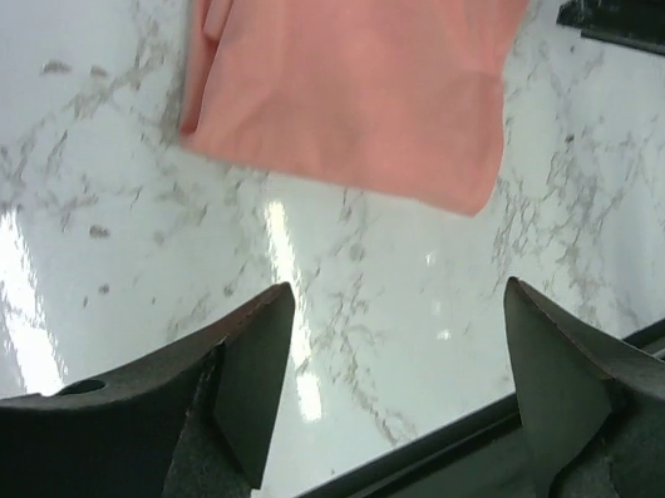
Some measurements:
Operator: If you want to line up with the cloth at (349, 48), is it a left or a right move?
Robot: left
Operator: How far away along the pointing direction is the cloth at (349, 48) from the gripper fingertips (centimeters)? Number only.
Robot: 23.1
